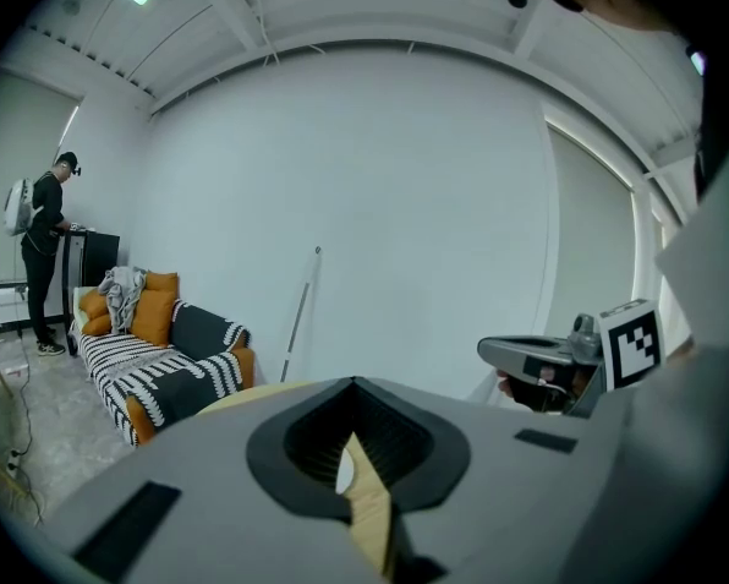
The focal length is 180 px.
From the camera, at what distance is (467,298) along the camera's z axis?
789 mm

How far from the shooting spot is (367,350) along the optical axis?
848mm

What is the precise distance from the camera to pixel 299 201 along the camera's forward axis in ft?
2.720

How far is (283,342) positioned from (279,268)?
1.252ft

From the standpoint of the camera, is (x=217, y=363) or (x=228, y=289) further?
(x=228, y=289)

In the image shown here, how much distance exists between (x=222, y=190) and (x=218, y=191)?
33 mm

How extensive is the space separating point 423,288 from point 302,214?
0.672 m

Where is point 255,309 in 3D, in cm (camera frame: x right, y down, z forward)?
(-58.7, 9.3, 89.2)

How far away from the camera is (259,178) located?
839 millimetres

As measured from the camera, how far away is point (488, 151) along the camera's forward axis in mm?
722

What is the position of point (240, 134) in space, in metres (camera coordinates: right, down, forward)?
(-0.798, -1.043, 0.829)

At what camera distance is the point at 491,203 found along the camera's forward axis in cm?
74.7

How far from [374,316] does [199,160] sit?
5.330ft

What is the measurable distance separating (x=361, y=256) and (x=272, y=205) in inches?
21.74

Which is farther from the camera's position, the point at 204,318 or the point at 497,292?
the point at 204,318

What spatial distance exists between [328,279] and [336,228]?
244mm

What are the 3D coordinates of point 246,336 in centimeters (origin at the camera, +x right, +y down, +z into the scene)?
(-65.2, 24.7, 89.4)

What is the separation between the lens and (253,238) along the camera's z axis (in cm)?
86.4

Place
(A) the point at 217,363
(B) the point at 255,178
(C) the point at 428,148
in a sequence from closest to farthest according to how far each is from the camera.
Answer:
(A) the point at 217,363
(C) the point at 428,148
(B) the point at 255,178

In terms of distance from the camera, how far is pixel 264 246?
0.861 metres

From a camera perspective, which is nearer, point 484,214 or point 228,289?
point 484,214

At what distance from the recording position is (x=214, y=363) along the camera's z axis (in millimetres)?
634

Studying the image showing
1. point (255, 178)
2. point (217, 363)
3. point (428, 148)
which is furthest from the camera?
point (255, 178)
